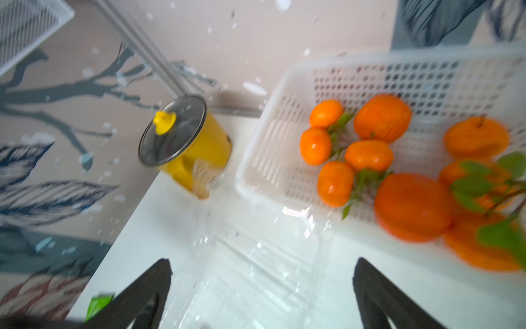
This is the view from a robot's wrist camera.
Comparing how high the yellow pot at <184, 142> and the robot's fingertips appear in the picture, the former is higher.
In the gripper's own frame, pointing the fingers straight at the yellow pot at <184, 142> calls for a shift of 14 centimetres left and 3 centimetres down.
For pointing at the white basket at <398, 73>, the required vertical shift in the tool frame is up.
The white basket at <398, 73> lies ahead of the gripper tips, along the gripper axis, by 25 centimetres.
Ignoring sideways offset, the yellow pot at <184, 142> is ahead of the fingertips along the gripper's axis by 25 centimetres.
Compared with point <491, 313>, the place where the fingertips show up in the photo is higher.
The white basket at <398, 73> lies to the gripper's right.
